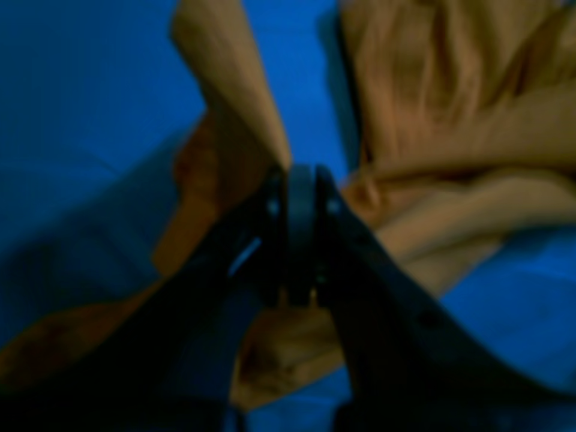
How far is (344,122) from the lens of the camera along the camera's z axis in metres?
0.237

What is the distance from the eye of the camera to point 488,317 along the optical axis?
25.1 cm

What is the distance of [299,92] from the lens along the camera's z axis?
235 mm

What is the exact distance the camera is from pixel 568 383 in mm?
256

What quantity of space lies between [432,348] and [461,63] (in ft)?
0.798

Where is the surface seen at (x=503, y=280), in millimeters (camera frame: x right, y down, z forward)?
(170, 51, 249)

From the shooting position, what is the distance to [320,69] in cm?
23.5

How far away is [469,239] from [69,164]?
0.294m

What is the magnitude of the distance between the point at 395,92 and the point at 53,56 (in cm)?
23.9

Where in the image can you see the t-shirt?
(231, 90)

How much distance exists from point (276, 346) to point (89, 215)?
0.163m

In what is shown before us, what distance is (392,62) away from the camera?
23.2cm

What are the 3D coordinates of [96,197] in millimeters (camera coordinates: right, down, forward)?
(-135, -13, 235)

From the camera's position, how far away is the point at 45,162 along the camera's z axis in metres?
0.232

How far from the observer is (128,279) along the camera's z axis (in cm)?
23.9
